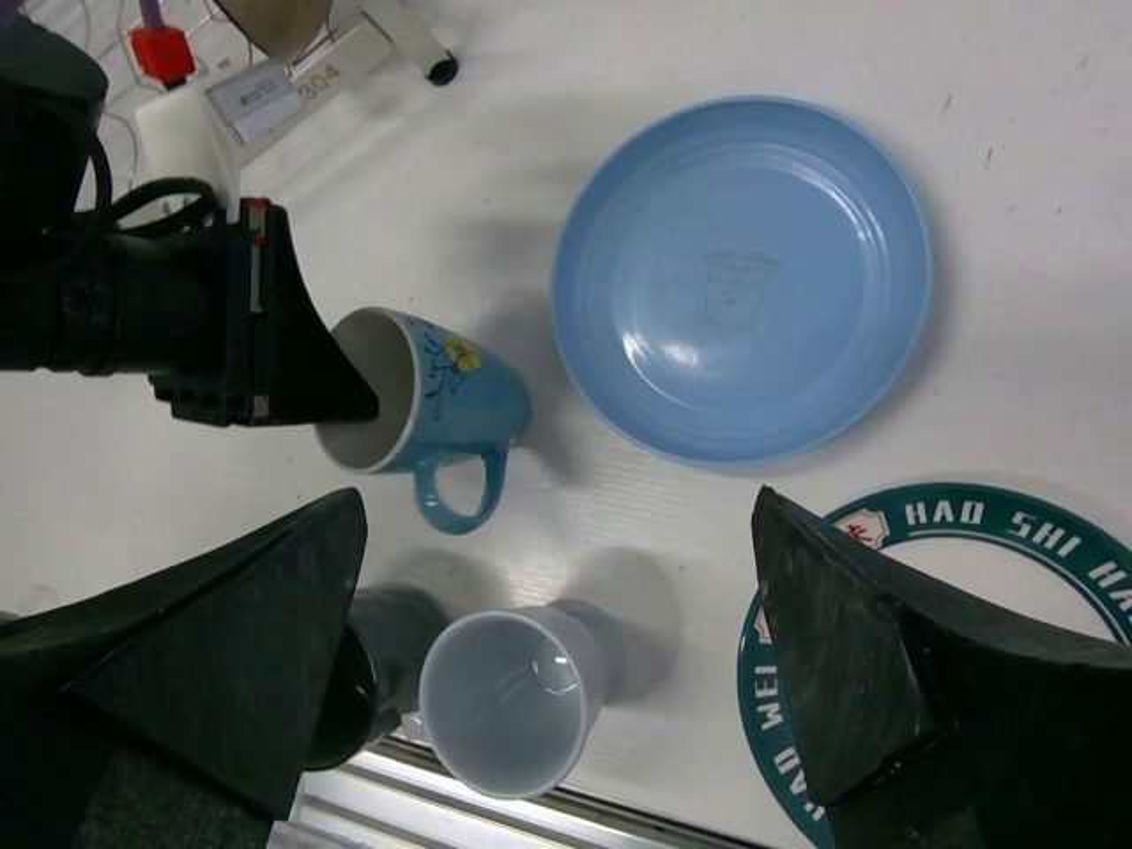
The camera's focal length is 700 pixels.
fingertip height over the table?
252 millimeters
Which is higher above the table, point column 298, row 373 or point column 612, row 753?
point column 298, row 373
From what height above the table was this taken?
391 millimeters
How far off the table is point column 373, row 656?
86 millimeters
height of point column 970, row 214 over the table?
0 millimeters
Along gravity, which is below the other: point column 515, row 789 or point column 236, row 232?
point column 515, row 789
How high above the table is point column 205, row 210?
179 millimeters
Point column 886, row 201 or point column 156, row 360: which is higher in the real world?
point column 156, row 360
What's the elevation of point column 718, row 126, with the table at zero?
16 millimeters
